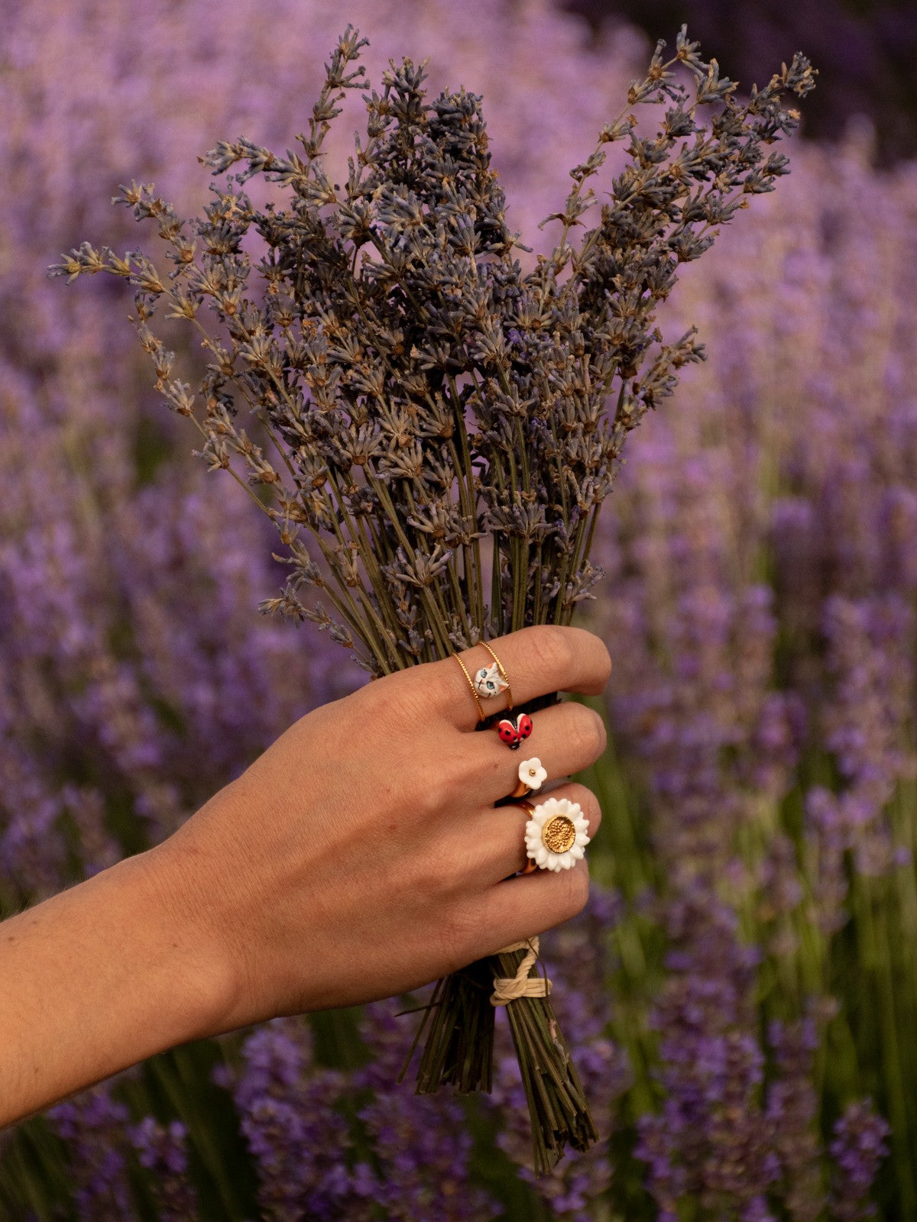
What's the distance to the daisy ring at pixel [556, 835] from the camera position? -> 52 centimeters
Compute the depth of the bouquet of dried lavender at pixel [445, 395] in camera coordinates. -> 54 centimeters
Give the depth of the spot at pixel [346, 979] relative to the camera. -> 51 centimeters
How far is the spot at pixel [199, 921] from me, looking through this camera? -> 50 centimeters
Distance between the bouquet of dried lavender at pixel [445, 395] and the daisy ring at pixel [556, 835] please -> 14 centimeters
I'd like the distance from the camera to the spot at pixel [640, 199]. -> 52 centimeters
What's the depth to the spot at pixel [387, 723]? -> 50 centimeters
